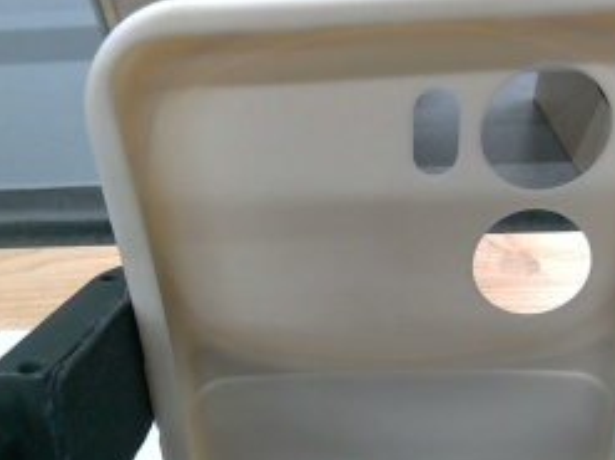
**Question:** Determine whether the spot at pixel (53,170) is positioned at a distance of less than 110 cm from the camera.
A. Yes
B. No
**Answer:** B.

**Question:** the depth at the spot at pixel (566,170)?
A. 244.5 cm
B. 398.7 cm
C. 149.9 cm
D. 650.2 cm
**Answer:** C.

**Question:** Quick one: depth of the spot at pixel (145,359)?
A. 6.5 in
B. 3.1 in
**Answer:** B.

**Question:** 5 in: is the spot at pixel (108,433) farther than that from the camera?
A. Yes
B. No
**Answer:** B.

